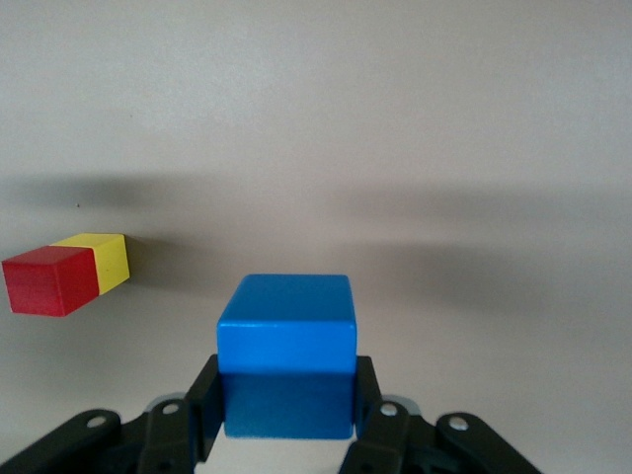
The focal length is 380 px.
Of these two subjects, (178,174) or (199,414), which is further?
(178,174)

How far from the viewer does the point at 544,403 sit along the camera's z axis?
0.401 m

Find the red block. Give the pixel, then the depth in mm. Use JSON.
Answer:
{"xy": [48, 282], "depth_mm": 314}

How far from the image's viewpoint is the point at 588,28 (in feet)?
1.017

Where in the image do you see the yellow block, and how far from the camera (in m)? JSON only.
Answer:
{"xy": [104, 260], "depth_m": 0.369}

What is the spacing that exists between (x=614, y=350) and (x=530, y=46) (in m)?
0.303

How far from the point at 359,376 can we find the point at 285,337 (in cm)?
3.2

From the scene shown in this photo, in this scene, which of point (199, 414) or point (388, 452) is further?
point (199, 414)

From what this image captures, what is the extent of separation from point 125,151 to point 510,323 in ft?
1.377

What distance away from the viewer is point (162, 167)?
0.376 metres

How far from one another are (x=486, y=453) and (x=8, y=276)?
0.373 m

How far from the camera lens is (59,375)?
0.456m

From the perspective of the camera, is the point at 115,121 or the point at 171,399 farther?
the point at 115,121

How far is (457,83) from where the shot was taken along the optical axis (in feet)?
1.083

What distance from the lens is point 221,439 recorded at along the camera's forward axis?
0.455 metres

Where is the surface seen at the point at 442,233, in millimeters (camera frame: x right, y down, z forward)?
(119, -5, 365)

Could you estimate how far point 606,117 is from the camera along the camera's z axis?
32.5 centimetres

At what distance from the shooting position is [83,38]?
0.352 meters

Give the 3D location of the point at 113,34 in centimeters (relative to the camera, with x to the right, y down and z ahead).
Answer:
(-18.9, -18.8, 34.8)
